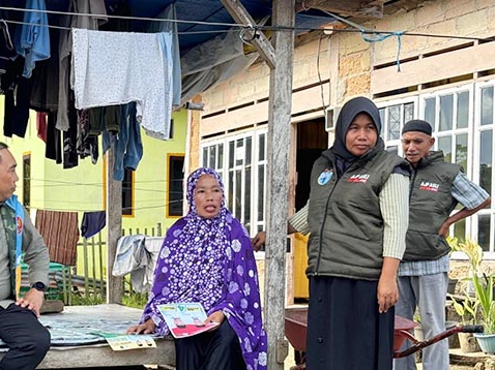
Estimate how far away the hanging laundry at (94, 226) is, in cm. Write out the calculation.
Opposite edges: (89, 211), (89, 238)
Physical size ≈ 27.1 cm
Size in pixels = 238 - 211 = 27 px
Focal length ≈ 940 px
Distance from the camera = focal length × physical size / size in pixels = 940 × 27.1 / 27 = 943.5 cm
